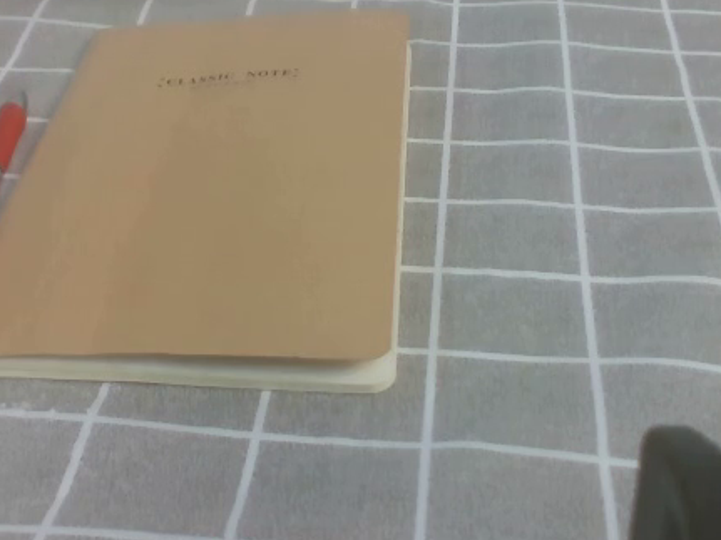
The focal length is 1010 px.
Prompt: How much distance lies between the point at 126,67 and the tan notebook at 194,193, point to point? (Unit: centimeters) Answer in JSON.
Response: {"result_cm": 9.6}

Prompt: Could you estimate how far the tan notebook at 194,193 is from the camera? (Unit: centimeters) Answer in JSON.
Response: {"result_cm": 34.4}

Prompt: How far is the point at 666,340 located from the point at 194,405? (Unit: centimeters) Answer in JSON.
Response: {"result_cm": 14.0}

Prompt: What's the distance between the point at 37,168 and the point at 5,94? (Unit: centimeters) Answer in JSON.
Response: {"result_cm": 6.5}

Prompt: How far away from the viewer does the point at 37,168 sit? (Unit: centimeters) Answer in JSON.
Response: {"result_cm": 36.4}

